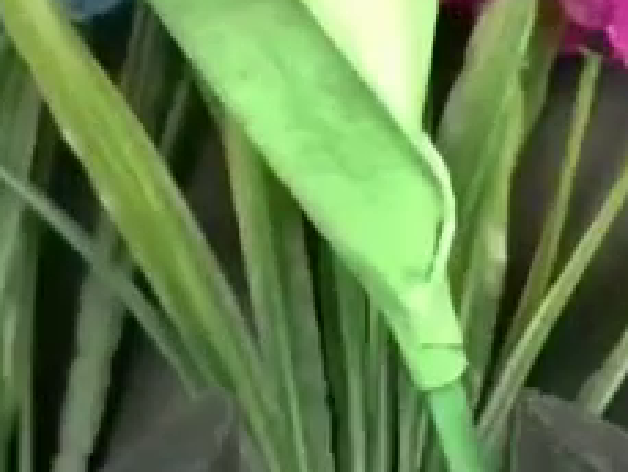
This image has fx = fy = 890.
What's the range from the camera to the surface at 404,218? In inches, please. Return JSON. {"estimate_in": 4.0}
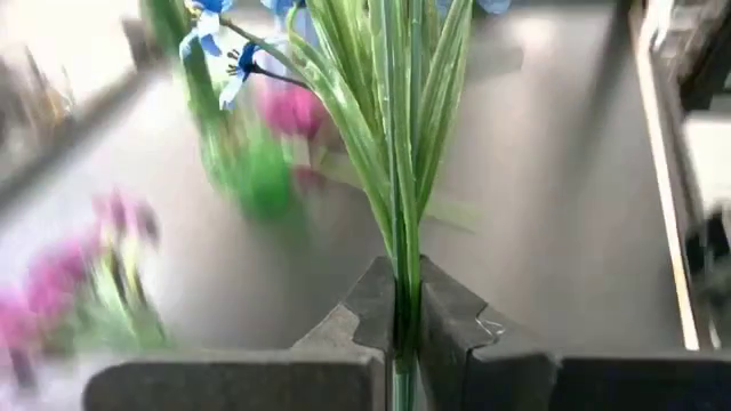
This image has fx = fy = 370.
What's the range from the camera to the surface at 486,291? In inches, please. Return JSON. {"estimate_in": 10.9}
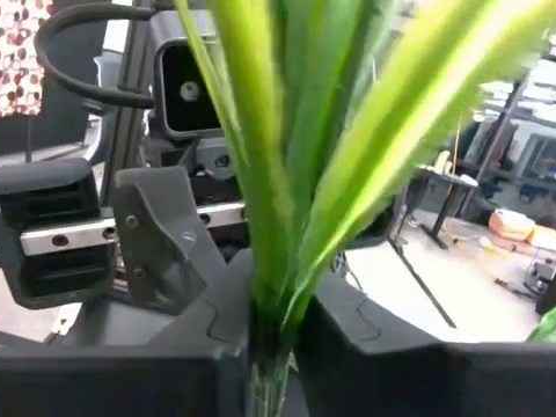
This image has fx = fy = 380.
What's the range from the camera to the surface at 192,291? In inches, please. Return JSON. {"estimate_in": 5.2}
